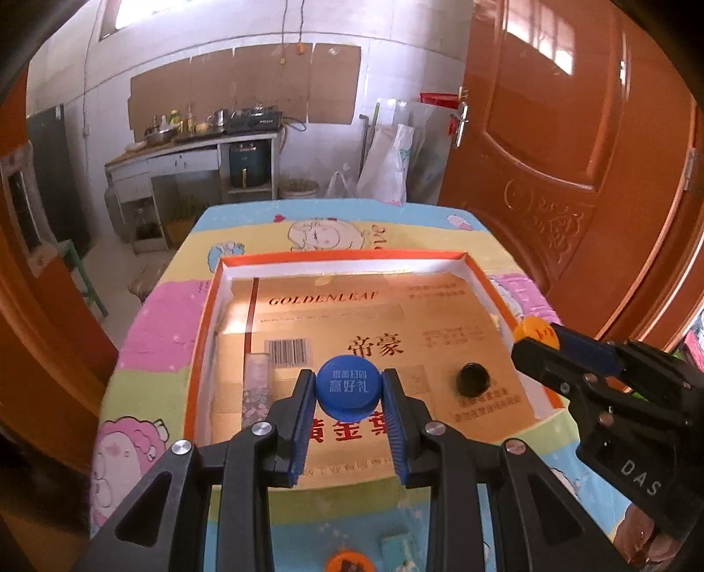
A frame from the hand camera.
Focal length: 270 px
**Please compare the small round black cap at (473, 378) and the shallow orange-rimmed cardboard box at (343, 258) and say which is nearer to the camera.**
small round black cap

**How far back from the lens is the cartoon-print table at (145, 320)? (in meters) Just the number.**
0.231

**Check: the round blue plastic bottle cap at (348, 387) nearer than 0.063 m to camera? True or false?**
False

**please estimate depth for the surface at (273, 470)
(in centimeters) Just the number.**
6.6

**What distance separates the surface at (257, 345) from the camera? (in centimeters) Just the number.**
22.4

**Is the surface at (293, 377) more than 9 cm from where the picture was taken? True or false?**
True

